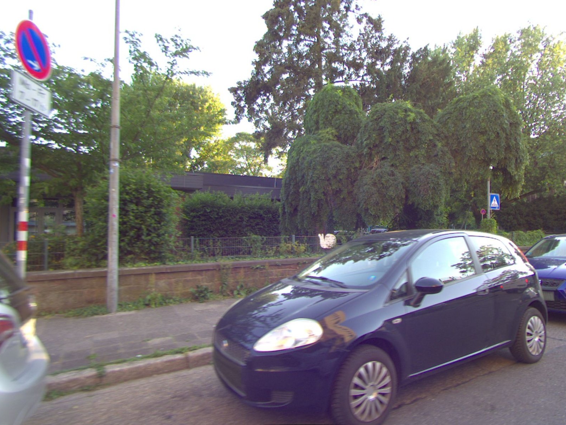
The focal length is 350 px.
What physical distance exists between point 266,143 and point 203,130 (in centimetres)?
573

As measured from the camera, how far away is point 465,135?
10.2 metres

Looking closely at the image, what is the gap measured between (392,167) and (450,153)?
1.92m

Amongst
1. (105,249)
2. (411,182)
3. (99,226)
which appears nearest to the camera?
(105,249)

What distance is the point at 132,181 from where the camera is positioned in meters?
7.10

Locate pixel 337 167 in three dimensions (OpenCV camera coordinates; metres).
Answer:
(1.73, -1.37, 10.96)

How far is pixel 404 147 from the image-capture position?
10.6 m

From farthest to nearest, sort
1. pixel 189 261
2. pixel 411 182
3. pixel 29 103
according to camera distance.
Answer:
pixel 411 182, pixel 189 261, pixel 29 103

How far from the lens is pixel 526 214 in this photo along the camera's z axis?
29.1 m

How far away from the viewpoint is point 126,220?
684 centimetres

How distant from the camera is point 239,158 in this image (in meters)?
41.2

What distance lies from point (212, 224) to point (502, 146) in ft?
36.4

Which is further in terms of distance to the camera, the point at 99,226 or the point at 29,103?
the point at 99,226

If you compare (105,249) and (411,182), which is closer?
(105,249)

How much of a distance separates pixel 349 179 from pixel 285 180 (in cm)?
219

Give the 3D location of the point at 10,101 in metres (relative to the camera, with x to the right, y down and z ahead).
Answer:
(-2.74, -1.08, 3.72)

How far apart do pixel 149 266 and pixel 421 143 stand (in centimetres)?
816

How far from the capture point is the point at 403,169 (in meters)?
10.5

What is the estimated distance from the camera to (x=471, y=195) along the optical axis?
30645 mm

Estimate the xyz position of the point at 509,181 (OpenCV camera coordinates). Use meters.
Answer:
(7.47, -0.99, 11.02)

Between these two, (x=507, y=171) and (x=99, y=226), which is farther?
(x=507, y=171)

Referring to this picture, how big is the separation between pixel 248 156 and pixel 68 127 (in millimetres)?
31744

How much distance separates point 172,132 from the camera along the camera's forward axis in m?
10.7
